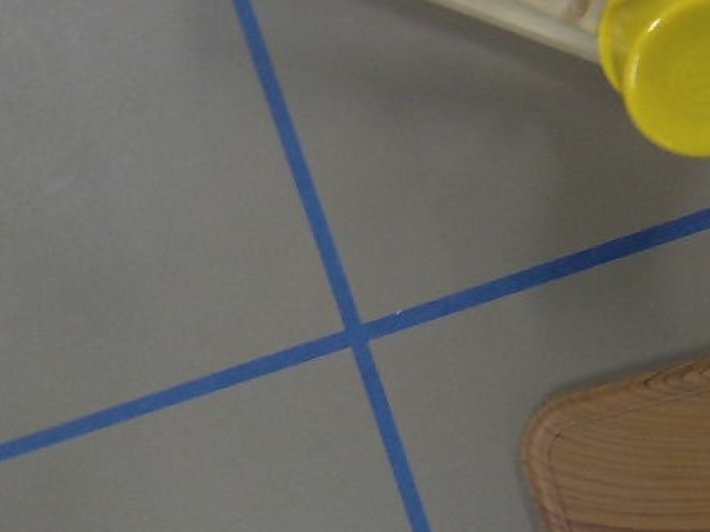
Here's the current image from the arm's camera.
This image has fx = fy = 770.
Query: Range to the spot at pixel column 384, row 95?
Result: 42.4 centimetres
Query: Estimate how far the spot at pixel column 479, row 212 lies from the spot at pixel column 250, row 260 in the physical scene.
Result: 13.2 centimetres
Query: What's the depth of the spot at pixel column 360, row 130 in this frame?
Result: 42.7 centimetres
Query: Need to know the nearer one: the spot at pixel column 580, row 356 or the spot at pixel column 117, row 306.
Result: the spot at pixel column 580, row 356
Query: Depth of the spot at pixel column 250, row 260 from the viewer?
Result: 44.4 centimetres
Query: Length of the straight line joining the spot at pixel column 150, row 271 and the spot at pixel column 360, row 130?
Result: 14.7 centimetres
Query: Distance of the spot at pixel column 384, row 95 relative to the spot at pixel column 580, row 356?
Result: 17.6 centimetres
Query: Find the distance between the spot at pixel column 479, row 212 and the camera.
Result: 41.1 centimetres
